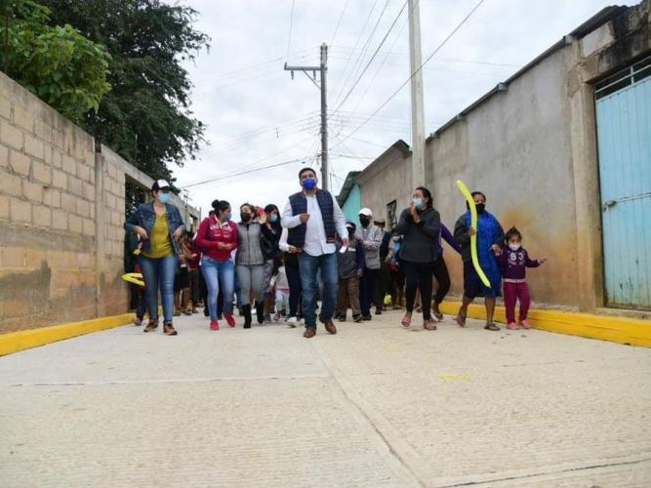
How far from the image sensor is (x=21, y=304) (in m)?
5.67

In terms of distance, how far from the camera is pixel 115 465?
225 cm

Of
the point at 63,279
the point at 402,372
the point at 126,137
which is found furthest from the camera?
the point at 126,137

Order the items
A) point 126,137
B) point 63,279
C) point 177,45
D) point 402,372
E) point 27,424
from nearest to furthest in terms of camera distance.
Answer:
point 27,424 → point 402,372 → point 63,279 → point 126,137 → point 177,45

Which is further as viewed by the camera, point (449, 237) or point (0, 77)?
point (449, 237)

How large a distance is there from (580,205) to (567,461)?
4913 mm

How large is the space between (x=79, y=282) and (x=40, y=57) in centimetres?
285

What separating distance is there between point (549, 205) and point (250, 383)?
504 centimetres

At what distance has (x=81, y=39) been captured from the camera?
742cm

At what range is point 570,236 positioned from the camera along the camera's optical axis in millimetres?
6763

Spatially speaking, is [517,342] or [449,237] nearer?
[517,342]

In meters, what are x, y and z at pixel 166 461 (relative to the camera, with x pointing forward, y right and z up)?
(2.30, -0.65, -0.88)

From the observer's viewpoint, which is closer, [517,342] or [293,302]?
[517,342]

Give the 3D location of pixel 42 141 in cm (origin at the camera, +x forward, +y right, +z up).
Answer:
(645, -325, 118)

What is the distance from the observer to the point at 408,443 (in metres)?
2.48

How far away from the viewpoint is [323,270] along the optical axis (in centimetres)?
645

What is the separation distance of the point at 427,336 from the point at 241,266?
2.87 metres

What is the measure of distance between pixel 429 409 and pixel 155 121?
15754 millimetres

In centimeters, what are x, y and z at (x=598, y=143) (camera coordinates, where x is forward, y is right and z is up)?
(638, 304, 111)

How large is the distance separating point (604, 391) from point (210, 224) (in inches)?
211

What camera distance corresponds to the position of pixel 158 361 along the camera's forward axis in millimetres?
4589

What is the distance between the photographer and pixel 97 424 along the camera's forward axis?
2.78 metres

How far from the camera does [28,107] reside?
6.11 m
